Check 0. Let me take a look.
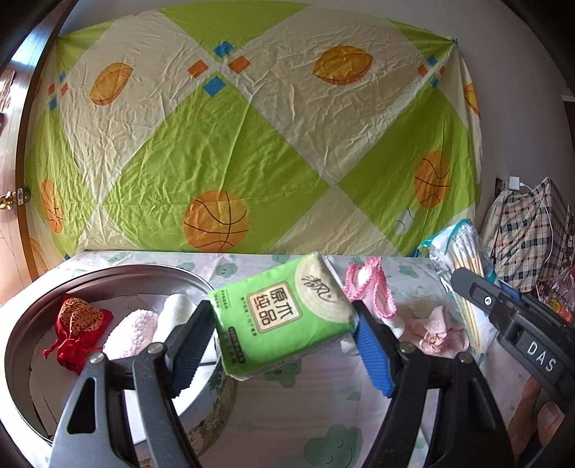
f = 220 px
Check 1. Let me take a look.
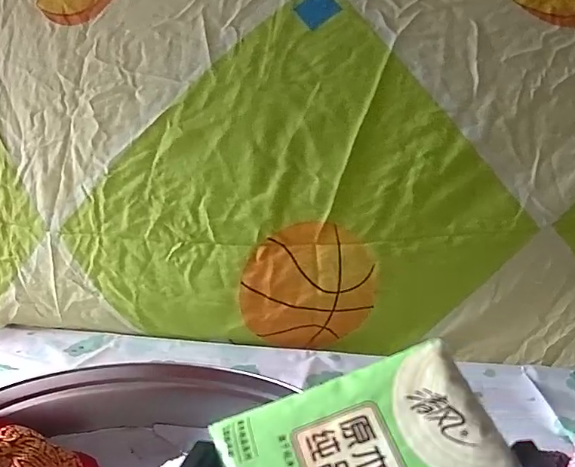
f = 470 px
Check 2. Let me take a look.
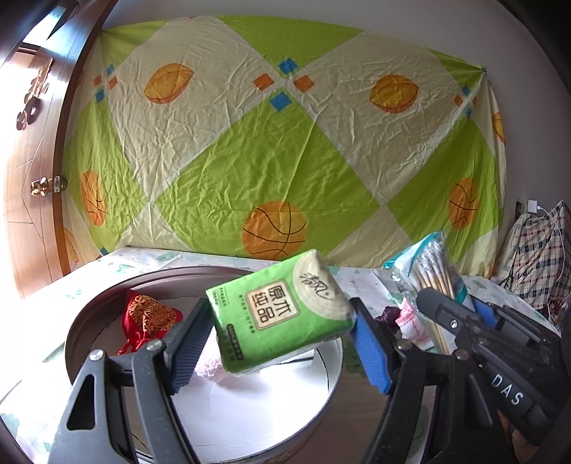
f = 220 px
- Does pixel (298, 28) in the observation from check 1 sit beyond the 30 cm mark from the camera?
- yep
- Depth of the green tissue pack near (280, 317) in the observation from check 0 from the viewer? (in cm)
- roughly 9.9 cm
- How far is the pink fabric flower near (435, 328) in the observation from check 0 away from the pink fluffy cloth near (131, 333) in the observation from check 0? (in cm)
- roughly 31.7 cm
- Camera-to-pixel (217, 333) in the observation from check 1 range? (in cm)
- roughly 51.3 cm
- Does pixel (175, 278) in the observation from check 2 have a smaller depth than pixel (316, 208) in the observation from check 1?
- yep
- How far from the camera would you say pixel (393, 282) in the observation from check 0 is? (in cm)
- roughly 39.5 cm
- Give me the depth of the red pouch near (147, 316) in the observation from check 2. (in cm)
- roughly 20.3 cm
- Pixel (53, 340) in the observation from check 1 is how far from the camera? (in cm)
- roughly 53.5 cm
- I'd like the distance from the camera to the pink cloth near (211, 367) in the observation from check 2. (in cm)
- roughly 16.3 cm
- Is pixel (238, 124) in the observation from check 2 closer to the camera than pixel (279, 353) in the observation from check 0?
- nope
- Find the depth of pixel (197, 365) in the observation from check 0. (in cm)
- roughly 8.3 cm
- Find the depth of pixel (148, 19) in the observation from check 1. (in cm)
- roughly 47.0 cm
